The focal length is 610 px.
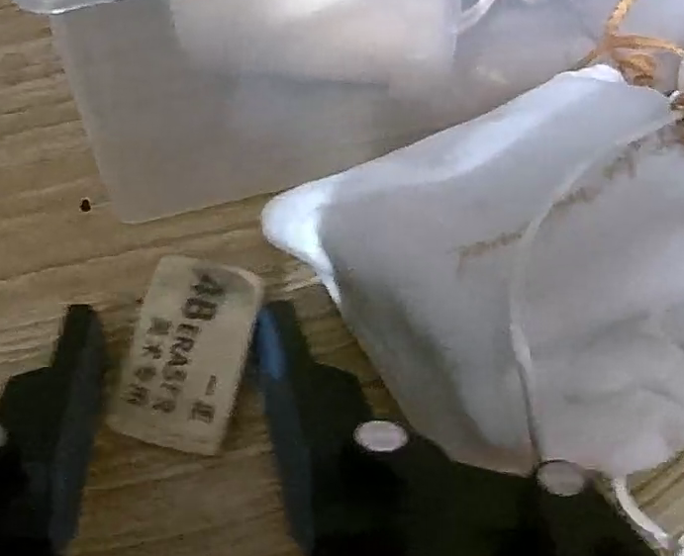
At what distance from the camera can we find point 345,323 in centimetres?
13.3

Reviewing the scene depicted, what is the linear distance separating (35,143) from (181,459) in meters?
0.094

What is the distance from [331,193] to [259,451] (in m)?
0.056

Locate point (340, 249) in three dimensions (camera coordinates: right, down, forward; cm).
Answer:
(0.0, -0.6, 12.2)

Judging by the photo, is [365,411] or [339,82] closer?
[365,411]

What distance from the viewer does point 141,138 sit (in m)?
0.114

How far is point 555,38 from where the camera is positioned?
0.457ft

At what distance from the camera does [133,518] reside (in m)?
0.110

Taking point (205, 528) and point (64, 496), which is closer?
point (64, 496)

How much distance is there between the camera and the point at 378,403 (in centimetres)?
13.0

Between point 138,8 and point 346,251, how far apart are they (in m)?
0.061

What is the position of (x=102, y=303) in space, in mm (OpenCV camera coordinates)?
(-54, 7, 130)

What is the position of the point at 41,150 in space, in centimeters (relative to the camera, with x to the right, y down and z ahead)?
(-8.0, -3.3, 14.6)

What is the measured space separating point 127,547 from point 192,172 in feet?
0.270

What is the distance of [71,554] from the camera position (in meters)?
0.103

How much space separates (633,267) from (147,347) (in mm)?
97

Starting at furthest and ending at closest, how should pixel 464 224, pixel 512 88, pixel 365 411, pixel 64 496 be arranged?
1. pixel 512 88
2. pixel 464 224
3. pixel 365 411
4. pixel 64 496

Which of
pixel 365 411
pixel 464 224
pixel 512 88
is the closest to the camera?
pixel 365 411

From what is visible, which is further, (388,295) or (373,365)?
(373,365)

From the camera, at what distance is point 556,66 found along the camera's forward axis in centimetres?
15.2

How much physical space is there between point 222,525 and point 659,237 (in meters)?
0.098

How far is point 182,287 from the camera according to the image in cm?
13.1

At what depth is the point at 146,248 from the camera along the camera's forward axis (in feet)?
0.454
